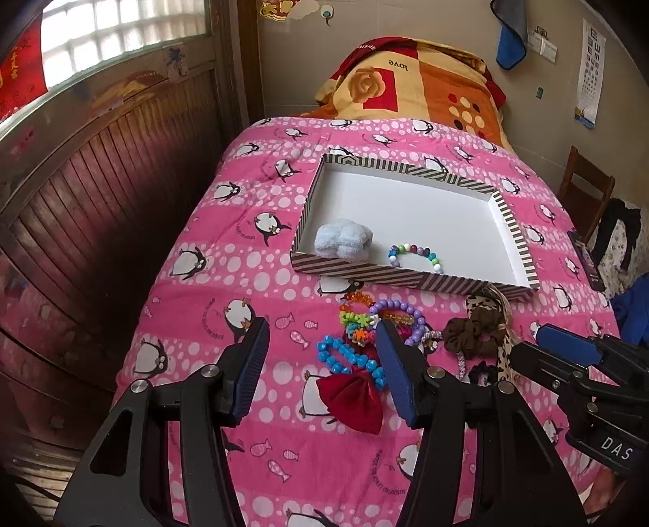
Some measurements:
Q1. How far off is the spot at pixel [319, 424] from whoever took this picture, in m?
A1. Approximately 0.191 metres

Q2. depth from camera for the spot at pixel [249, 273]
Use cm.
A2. Approximately 28.8 centimetres

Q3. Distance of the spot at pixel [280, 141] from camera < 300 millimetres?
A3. Nope

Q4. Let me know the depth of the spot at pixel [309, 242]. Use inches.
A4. Approximately 12.3 inches

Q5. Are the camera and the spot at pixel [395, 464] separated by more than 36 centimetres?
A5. Nope

